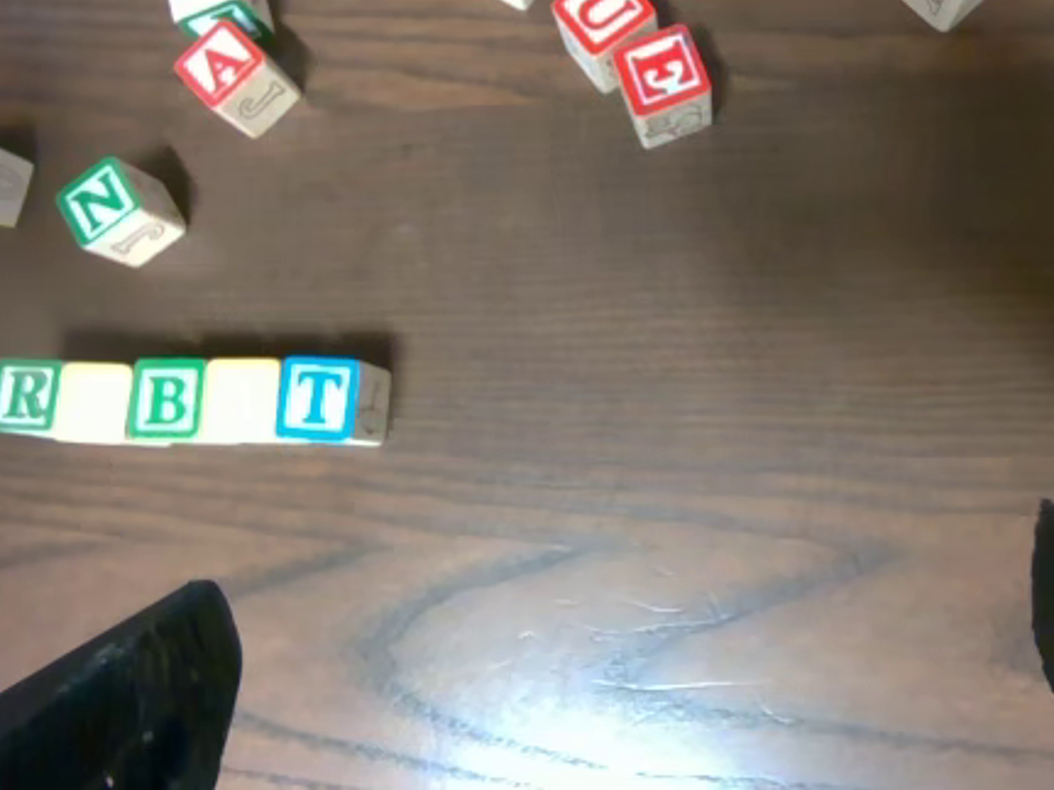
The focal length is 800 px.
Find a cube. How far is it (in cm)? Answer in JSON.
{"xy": [121, 211], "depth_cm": 31.1}
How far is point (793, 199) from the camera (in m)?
0.31
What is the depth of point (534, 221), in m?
0.32
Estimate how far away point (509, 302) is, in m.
0.32
